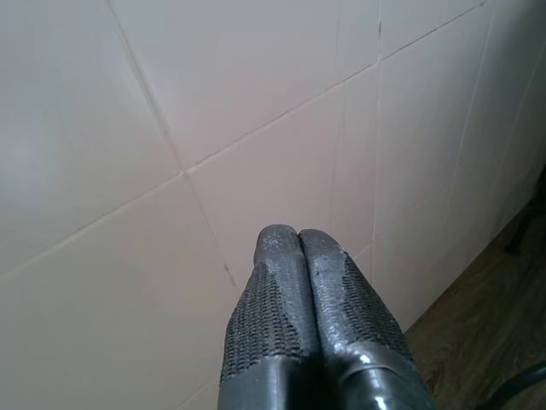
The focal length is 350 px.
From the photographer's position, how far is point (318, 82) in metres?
0.274

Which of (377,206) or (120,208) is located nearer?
(120,208)

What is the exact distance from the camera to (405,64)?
33.6cm

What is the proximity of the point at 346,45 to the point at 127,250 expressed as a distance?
224 mm

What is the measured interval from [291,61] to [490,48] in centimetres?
32.7

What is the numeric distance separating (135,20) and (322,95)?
0.156 meters

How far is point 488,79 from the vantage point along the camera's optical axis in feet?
1.511

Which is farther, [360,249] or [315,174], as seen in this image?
[360,249]

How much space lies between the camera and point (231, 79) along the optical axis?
219 mm

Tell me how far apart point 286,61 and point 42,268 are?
20.2cm

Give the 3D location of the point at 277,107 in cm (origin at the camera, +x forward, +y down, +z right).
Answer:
(25.8, -7.2, 0.2)

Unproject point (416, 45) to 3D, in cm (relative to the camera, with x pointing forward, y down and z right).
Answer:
(33.2, -15.2, 13.7)

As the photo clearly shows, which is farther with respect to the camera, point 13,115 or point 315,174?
point 315,174

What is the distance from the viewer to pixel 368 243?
460 millimetres

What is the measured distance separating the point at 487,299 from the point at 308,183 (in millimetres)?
726

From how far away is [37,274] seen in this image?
0.200 meters

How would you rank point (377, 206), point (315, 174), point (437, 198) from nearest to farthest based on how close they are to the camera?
point (315, 174) → point (377, 206) → point (437, 198)

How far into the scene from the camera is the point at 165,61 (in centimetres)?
18.8

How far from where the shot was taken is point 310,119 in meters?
0.288

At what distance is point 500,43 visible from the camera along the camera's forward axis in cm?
43.7

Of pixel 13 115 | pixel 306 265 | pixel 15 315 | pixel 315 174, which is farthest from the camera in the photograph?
pixel 315 174

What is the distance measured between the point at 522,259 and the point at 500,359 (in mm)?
282

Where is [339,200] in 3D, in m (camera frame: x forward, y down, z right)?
(0.375, -0.004, 0.070)
